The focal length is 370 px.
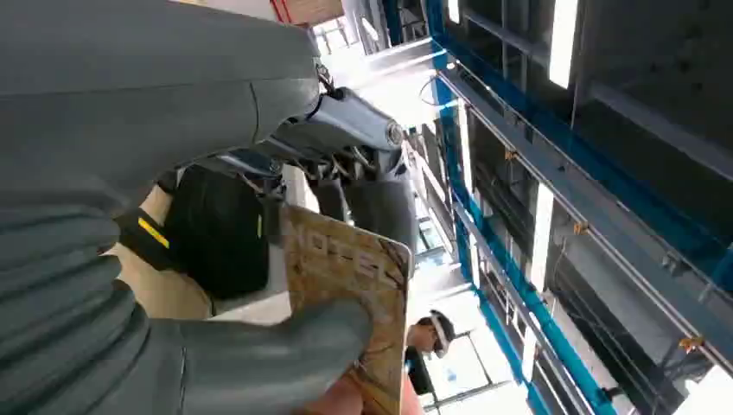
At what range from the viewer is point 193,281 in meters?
0.60

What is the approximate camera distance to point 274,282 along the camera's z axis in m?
0.65

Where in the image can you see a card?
[350, 286]

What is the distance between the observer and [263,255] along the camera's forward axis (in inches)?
25.33
